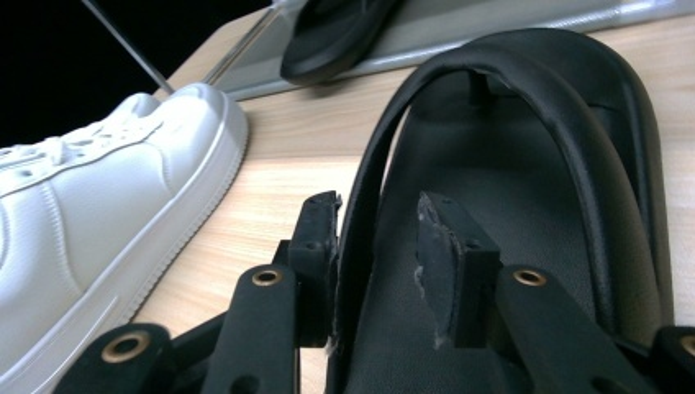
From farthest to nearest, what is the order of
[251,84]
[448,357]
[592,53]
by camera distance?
[251,84] → [592,53] → [448,357]

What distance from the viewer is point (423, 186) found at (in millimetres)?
193

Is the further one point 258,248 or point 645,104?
point 258,248

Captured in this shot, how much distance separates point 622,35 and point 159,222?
31.5 cm

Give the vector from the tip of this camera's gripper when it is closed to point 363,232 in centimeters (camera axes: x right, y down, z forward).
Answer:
(-0.1, 0.9, 6.4)

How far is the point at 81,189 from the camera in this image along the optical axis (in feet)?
0.71

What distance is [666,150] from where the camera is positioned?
0.15 m

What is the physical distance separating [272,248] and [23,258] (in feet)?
0.44

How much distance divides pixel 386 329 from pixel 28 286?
19.5 cm

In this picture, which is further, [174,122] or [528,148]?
[174,122]

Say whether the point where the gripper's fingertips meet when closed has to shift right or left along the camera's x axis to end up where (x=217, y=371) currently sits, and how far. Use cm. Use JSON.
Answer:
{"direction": "left", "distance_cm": 2.7}

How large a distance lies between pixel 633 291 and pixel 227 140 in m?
0.28

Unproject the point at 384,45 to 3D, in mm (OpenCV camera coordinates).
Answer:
(33, -132, 307)

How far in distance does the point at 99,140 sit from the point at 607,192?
0.30 meters

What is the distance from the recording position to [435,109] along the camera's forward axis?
0.708ft

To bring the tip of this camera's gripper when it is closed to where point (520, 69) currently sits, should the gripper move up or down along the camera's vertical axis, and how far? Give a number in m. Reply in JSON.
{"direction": "up", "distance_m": 0.045}

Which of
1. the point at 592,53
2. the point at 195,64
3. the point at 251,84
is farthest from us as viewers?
the point at 195,64

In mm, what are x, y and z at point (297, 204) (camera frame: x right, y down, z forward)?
(-33, 4, 240)

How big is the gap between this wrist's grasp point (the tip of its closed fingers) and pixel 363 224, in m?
0.07

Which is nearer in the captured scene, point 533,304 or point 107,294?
point 533,304

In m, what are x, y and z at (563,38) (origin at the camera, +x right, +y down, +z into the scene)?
(0.115, -0.085, 0.188)

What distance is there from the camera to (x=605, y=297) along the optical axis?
7.6 cm

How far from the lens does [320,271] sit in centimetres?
7.6

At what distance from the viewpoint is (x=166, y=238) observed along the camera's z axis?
25.4cm

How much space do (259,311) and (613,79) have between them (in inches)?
7.35

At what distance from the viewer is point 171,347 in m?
0.06

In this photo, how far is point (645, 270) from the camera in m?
0.08
